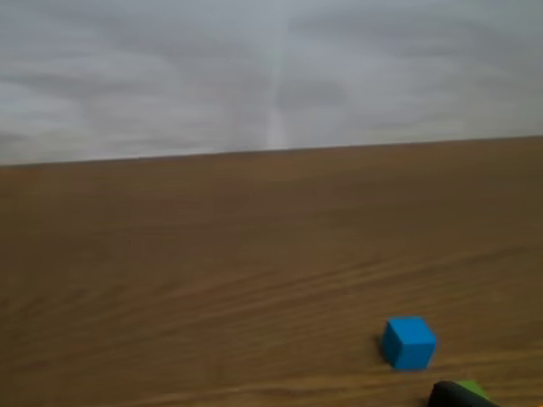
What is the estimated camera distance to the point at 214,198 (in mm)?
574

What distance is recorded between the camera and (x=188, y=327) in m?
0.39

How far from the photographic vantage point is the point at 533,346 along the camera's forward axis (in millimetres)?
428

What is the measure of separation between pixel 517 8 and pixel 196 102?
436mm

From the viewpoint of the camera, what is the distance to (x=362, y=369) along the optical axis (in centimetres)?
37.6

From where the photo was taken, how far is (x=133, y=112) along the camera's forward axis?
2.016ft

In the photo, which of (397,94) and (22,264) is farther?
(397,94)

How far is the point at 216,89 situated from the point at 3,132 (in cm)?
26.9

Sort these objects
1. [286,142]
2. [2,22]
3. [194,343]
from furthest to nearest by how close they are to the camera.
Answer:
1. [286,142]
2. [2,22]
3. [194,343]

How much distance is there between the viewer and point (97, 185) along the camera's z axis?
568 millimetres

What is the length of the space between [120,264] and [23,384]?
0.491 feet

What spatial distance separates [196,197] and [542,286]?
348mm

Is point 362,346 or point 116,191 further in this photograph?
point 116,191

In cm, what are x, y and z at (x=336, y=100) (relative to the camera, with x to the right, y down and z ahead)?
(8.3, -13.8, 70.5)

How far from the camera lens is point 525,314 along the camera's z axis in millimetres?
463

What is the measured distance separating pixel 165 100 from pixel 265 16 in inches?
6.13

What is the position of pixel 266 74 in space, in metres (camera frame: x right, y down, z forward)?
(-0.009, -0.163, 0.651)

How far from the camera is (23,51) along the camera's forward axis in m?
0.53

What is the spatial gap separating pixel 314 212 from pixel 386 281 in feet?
0.41

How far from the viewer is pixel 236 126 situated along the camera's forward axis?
26.46 inches

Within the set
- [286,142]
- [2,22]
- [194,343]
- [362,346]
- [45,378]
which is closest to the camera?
[45,378]

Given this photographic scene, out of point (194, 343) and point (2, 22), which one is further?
point (2, 22)

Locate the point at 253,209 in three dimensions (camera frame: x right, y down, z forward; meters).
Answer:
(-0.022, 0.007, 0.562)
